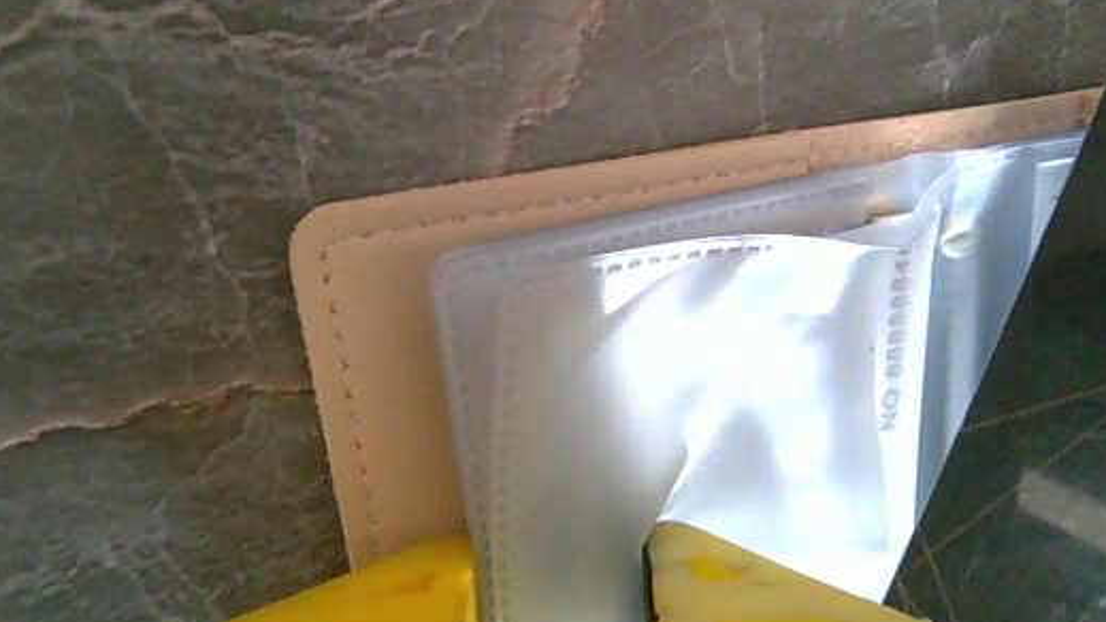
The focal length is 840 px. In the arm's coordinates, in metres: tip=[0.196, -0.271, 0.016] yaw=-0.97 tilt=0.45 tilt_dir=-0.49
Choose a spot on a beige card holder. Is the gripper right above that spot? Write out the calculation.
Beige card holder: pixel (365, 252)
Where the gripper would land: (563, 562)
Gap right in the image ≈ -0.018 m
Gap up in the image ≈ 0.038 m
Image right, in the arm's axes = (cos(yaw), sin(yaw)) = (cos(-0.97), sin(-0.97)) = (0.565, -0.825)
Image up, in the arm's axes = (-sin(yaw), cos(yaw)) = (0.825, 0.565)
Move = gap right × image right + gap up × image up = -0.018 × (0.565, -0.825) + 0.038 × (0.825, 0.565) = (0.021, 0.036) m
New position = tip + move = (0.196, -0.271) + (0.021, 0.036) = (0.217, -0.235) m
Length of the move = √(0.021² + 0.036²) = 0.042 m
Lined up (within 0.02 m)? 0.042 ≥ 0.02, so no
